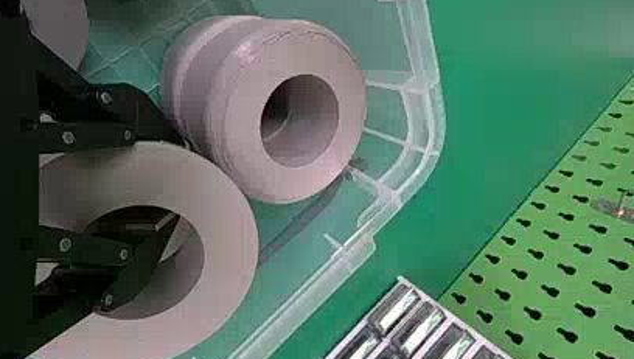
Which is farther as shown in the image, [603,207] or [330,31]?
[603,207]

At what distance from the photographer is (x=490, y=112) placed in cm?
48.8

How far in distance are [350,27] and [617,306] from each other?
1.942 ft

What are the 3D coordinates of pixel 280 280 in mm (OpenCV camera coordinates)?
(-21, 57, 189)

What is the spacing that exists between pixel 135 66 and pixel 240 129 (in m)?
0.11

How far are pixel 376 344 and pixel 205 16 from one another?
1.368ft

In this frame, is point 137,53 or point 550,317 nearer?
point 137,53

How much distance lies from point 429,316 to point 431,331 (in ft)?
0.06

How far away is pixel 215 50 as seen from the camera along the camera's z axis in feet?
0.55

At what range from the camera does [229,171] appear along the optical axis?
0.16m

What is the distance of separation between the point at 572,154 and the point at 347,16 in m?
0.74

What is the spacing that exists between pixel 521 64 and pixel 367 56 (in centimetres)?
42.7

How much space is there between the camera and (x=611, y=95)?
735mm

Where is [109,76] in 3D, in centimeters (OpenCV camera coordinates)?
(-12.9, -6.4, 20.9)

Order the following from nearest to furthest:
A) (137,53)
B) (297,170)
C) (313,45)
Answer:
(313,45), (297,170), (137,53)

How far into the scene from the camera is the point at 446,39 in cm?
38.6

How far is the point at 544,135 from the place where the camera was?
2.030 feet

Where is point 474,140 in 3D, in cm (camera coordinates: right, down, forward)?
(23.2, -5.7, 49.0)

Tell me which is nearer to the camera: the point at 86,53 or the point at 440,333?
the point at 86,53

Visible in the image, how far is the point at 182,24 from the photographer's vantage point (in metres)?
0.22

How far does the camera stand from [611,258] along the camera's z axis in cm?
53.2

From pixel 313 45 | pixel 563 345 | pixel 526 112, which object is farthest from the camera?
pixel 526 112

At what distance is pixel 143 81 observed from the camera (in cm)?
22.0
